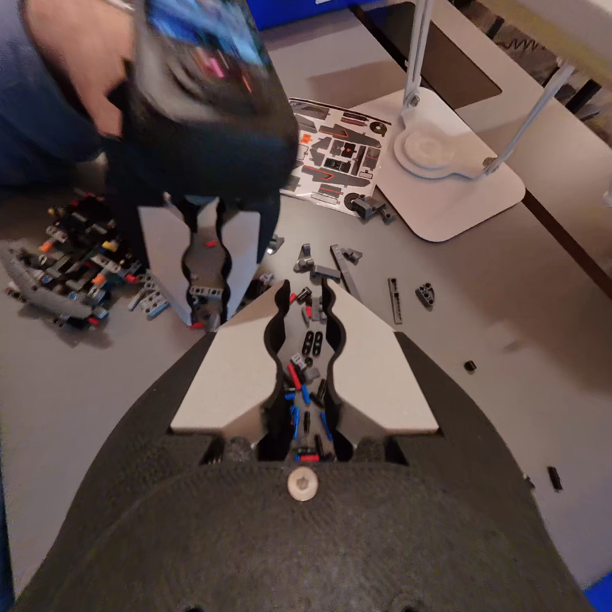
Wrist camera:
Query: How far off is the spot at (588, 96) from whoever took this picture in millimetres? Just the number.
Result: 1222
Query: Can you tell if the spot at (339, 98) is more than 200 mm away from the camera? Reply YES or NO.
Result: YES
Query: Which is nearer to the camera, would you say: the spot at (517, 10) or the spot at (104, 250)?
Result: spot at (517, 10)
Query: Please compute the straight-line distance between the spot at (517, 10) and the spot at (104, 258). [millimetres] Just the number.
Result: 365
Query: Would you say the spot at (417, 200) is behind the spot at (104, 258), depth-wise, from the camera's view? Reply YES or NO.
Result: YES
Query: what is distance of the spot at (501, 102) to the camera
[millimetres] Just the number.
Result: 373
